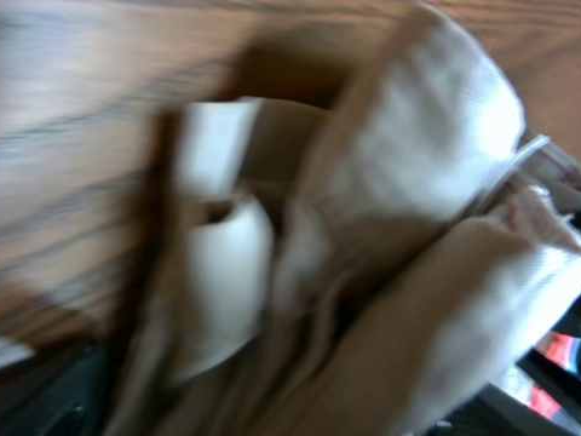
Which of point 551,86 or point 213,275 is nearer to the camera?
point 213,275

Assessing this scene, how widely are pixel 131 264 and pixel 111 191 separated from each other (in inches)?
0.75

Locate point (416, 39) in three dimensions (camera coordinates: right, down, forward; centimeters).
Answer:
(2.7, -3.8, 8.6)

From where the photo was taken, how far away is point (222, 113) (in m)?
0.09

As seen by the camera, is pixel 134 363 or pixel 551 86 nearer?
pixel 134 363

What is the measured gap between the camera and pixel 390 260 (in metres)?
0.09

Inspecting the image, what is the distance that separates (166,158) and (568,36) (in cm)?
28.0

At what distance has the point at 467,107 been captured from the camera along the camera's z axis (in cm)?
8.8

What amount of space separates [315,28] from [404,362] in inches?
3.56

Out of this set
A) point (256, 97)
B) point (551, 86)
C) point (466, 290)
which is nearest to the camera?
point (466, 290)

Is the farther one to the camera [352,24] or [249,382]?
[352,24]

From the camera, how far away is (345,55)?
0.12 meters

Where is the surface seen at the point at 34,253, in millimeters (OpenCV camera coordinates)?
(-53, 7, 77)

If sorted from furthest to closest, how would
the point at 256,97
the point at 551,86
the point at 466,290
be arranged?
1. the point at 551,86
2. the point at 256,97
3. the point at 466,290

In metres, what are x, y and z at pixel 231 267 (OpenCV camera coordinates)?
(-0.012, 0.010, 0.079)

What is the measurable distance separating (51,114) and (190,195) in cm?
3.3

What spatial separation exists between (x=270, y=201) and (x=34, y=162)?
0.178ft

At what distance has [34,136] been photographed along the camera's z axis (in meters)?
0.07

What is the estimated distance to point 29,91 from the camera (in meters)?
0.07

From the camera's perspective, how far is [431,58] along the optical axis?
0.282 ft

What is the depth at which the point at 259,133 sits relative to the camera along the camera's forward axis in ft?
0.34

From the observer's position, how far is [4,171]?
69mm

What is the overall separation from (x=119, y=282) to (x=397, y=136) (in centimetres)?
7.3
